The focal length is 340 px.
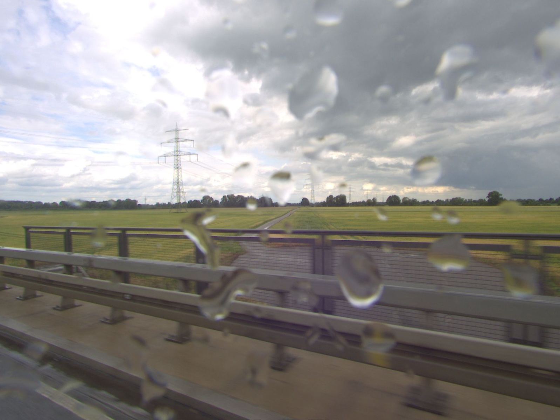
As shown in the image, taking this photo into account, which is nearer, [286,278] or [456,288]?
[456,288]

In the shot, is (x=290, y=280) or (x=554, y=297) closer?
(x=554, y=297)

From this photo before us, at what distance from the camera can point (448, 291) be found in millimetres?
23202

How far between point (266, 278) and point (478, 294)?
14.9 meters

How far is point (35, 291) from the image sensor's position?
20.3 feet

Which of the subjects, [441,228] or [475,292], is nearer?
[475,292]

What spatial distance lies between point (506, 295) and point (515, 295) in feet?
1.67

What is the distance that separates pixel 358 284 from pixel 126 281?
22.1 m

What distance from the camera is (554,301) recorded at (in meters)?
19.8

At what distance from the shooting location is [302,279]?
27281 millimetres

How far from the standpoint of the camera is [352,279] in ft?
90.4

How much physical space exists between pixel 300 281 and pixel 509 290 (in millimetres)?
14362

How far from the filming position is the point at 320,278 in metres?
27.7

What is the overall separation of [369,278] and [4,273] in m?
25.2

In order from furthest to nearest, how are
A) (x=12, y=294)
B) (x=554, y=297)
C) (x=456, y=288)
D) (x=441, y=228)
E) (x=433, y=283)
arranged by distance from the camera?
(x=441, y=228) > (x=433, y=283) > (x=456, y=288) > (x=554, y=297) > (x=12, y=294)

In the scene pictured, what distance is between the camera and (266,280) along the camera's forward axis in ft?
86.3

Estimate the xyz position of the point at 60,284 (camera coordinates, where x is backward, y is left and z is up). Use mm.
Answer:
(-4952, 3127, -1018)

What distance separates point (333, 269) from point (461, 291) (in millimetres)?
22870

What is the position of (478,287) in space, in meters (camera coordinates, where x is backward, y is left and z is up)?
(-23.84, -13.97, -5.23)

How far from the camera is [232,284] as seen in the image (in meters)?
25.2

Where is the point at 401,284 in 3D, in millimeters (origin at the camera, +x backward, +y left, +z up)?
(-25783, -9273, -5383)

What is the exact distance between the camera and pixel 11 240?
172 ft

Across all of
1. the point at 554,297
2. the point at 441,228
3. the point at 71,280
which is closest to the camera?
the point at 71,280
